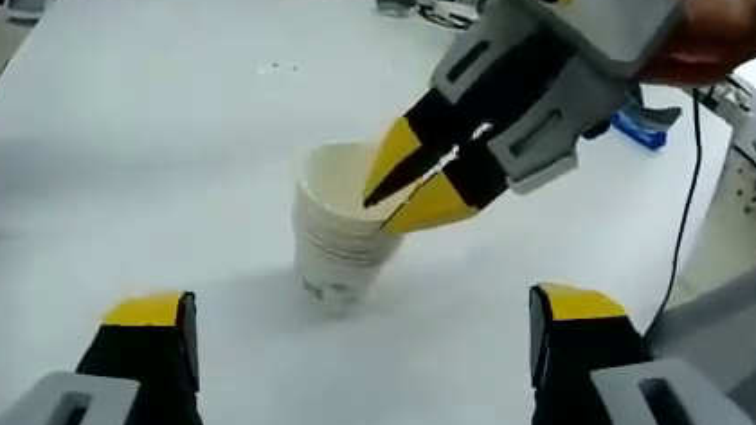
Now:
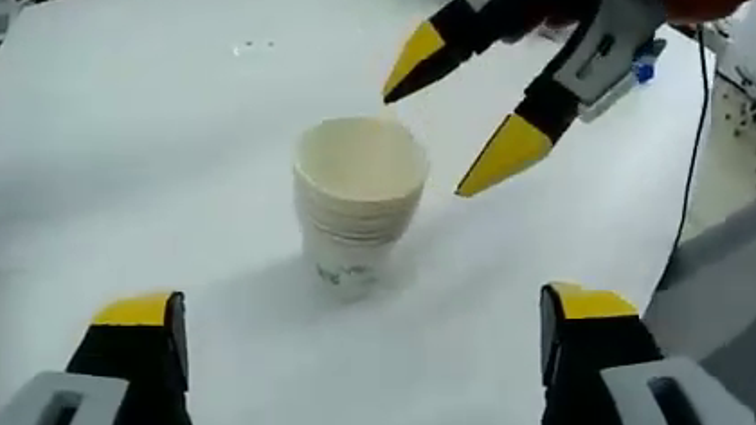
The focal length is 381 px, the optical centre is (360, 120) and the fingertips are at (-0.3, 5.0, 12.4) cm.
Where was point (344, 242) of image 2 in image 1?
[334, 259]
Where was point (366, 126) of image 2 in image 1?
[365, 151]
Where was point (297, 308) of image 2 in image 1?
[284, 318]
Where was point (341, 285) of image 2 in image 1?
[324, 300]
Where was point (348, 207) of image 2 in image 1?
[347, 226]
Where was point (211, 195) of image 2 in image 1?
[218, 200]
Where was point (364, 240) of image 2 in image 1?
[353, 259]
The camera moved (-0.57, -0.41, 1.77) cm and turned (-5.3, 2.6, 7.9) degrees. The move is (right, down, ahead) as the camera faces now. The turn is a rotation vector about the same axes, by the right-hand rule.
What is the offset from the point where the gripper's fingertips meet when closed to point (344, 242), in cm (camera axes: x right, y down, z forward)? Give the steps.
In image 1: (334, 259)
Lens distortion: too large to triangulate
Depth by eye ≈ 20.9 cm
Right of the camera ≈ -0.9 cm
Down from the camera ≈ 6.9 cm
From the fingertips = (right, down, depth) - fingertips = (-0.9, 6.9, 20.9) - (-0.3, 5.0, 12.4) = (-0.6, 1.9, 8.5) cm
Between the fingers? no
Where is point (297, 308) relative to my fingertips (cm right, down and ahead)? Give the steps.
In image 1: (284, 318)
Lens distortion: too large to triangulate
Depth by eye ≈ 25.1 cm
Right of the camera ≈ -4.6 cm
Down from the camera ≈ 13.7 cm
From the fingertips = (right, down, depth) - fingertips = (-4.6, 13.7, 25.1) - (-0.3, 5.0, 12.4) = (-4.3, 8.7, 12.7) cm
Between the fingers? no
